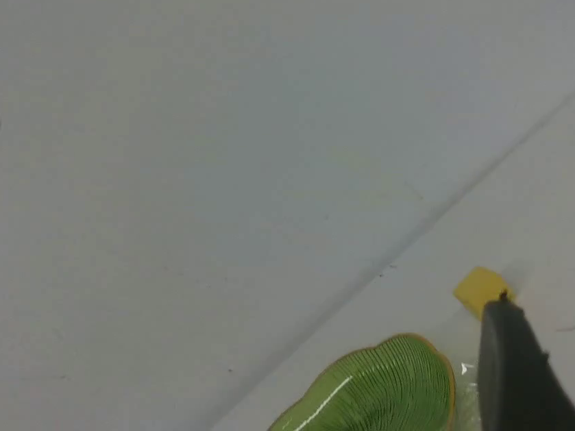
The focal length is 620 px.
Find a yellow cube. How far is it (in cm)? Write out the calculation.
Pixel: (479, 289)
Edges: (466, 309), (502, 276)
Span in the image = √((502 - 466)² + (309 - 276)²) = 49 px
Real span ≈ 4.2 cm
Distance = focal length × real span / span in the image = 620 × 4.2 / 49 = 53.1 cm
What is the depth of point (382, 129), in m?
0.77
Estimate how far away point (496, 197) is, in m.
0.73
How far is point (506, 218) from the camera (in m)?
0.67
